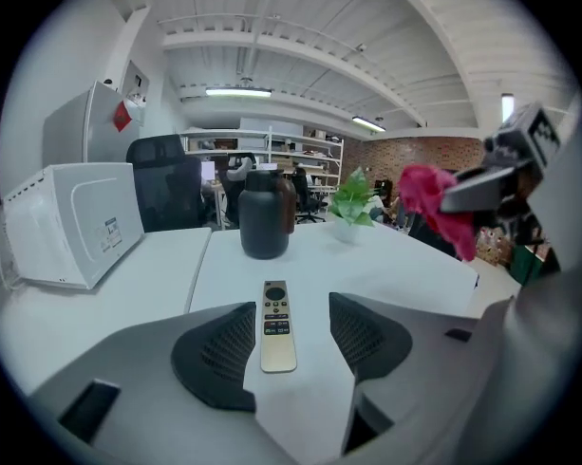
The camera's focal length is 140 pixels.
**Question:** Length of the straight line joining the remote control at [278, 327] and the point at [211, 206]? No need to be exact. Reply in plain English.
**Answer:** The 3D distance between the remote control at [278, 327] and the point at [211, 206] comes to 265 cm.

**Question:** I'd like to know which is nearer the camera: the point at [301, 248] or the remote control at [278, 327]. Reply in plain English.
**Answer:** Measured from the camera, the closer of the point at [301, 248] and the remote control at [278, 327] is the remote control at [278, 327].

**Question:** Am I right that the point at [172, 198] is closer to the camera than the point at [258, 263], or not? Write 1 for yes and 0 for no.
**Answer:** 0

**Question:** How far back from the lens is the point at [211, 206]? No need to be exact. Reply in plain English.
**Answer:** From the viewpoint of this photo, the point at [211, 206] is 235 cm away.

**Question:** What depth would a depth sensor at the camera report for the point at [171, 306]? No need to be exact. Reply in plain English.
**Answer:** The camera's distance to the point at [171, 306] comes out to 19 cm.

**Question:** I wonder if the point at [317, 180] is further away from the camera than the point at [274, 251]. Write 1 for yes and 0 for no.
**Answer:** 1

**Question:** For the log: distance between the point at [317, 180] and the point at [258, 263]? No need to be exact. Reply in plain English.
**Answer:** The point at [317, 180] and the point at [258, 263] sit about 357 cm from each other.

